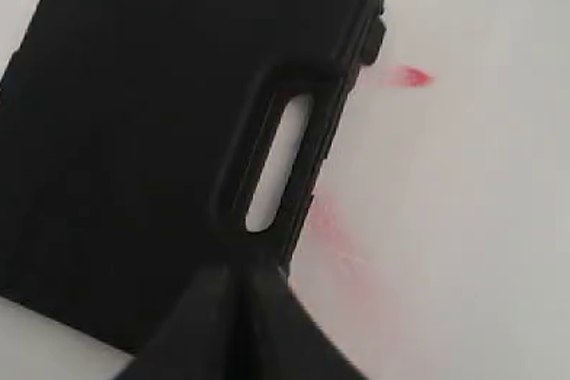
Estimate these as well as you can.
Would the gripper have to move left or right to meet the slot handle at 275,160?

Right.

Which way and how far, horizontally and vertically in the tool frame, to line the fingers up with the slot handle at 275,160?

Right by 33 millimetres, down by 92 millimetres.

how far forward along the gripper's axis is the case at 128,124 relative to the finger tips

317 millimetres.

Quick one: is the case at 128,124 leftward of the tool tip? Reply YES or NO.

YES.

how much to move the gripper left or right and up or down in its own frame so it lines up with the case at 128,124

Left by 59 millimetres, down by 63 millimetres.

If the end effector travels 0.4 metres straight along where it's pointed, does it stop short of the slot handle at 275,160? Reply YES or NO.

NO.

